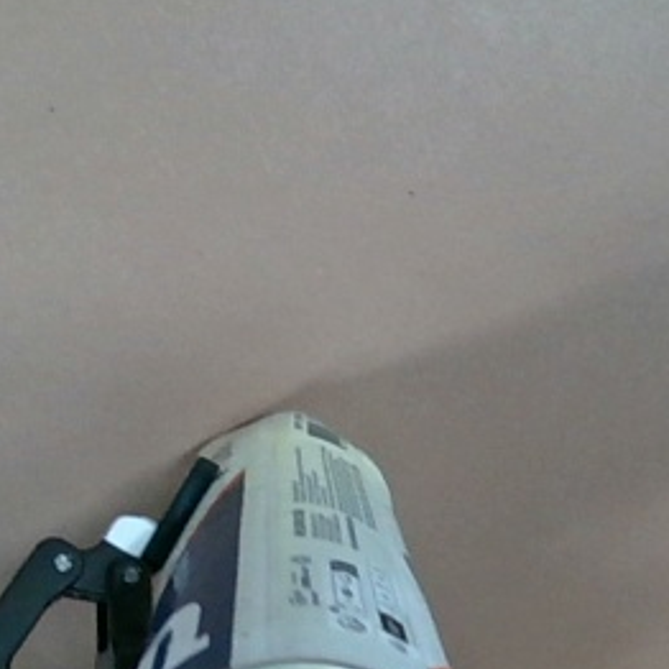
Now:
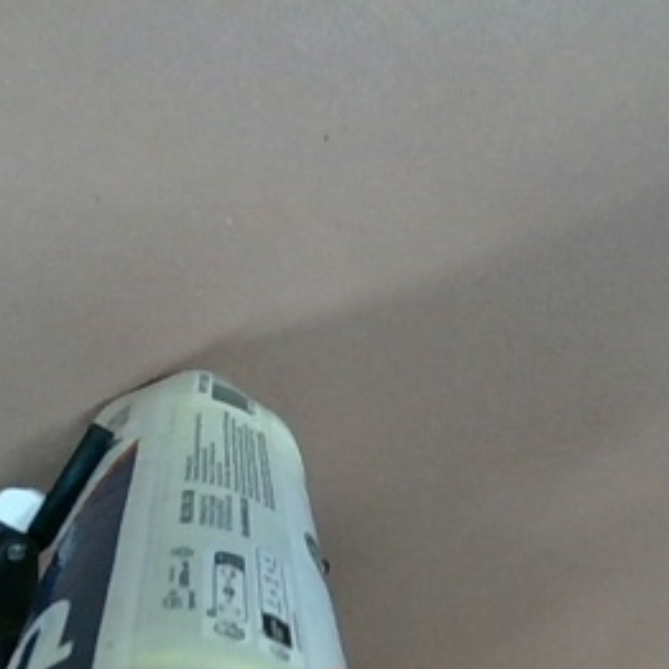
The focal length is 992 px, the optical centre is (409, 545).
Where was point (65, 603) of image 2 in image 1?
[194, 606]
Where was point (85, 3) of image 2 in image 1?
[193, 78]
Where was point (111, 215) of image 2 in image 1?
[212, 269]
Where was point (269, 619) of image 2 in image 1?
[385, 617]
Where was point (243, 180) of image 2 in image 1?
[334, 233]
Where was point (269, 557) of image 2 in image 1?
[377, 568]
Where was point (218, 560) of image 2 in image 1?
[334, 567]
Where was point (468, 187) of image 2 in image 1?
[544, 236]
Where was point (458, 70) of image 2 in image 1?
[534, 128]
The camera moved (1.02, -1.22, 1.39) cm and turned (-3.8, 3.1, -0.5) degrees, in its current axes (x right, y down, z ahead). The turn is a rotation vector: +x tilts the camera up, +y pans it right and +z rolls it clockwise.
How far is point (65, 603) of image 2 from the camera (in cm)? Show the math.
Same point in image 1: (194, 606)
Lens distortion: small
Corrected for the turn = (194, 606) rotated by (3.8, -3.1, 0.5) degrees = (137, 538)
Parallax in x = 137 - 65 = 72 px
Pixels from centre = 137 - 409 = -272 px
Depth = (focal length * move right - pixels from centre * move ahead) / parallax = (992 * 1.02 - (-272) * 1.39) / 72 = (1011.84 - (-378.08)) / 72 = 1389.92 / 72 = 19.3 cm
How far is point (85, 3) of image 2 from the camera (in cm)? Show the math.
Same point in image 1: (193, 78)
Lens distortion: small
Corrected for the turn = (193, 78) rotated by (3.8, -3.1, 0.5) degrees = (132, -14)
Parallax in x = 132 - 85 = 47 px
Pixels from centre = 132 - 409 = -277 px
Depth = (focal length * move right - pixels from centre * move ahead) / parallax = (992 * 1.02 - (-277) * 1.39) / 47 = (1011.84 - (-385.03)) / 47 = 1396.87 / 47 = 29.7 cm
